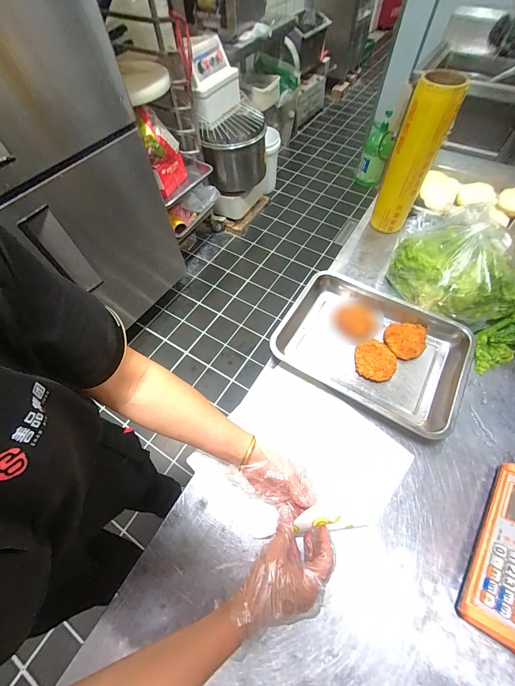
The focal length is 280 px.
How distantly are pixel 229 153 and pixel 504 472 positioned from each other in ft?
5.987

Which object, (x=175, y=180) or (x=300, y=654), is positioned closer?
(x=300, y=654)

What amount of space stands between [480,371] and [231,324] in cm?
119.1

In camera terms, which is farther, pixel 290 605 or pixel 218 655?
pixel 290 605

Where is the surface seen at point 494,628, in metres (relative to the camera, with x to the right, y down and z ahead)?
(0.293, 0.354, 0.347)

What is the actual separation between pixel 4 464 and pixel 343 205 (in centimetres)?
240.8

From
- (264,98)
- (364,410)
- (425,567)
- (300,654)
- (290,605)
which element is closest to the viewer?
(290,605)

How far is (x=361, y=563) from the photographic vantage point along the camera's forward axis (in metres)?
0.420

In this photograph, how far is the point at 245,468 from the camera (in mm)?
407

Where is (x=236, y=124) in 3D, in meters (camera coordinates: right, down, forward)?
(-0.114, -1.204, 1.545)

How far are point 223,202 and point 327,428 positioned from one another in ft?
5.578

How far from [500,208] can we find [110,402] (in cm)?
106.9

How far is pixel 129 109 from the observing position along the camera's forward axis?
1.066 metres

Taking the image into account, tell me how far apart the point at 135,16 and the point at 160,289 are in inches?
45.06

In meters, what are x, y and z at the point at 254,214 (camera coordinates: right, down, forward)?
(-0.019, -0.921, 2.003)

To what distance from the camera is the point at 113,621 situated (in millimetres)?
387

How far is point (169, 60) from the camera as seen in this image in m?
1.231

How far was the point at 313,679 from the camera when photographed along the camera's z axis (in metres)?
0.358

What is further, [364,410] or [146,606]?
[364,410]

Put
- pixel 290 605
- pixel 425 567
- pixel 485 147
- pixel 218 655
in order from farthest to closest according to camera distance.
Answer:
pixel 485 147 > pixel 425 567 > pixel 290 605 > pixel 218 655

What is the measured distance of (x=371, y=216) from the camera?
0.801m

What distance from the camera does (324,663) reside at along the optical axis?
364 mm

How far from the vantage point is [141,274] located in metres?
1.706
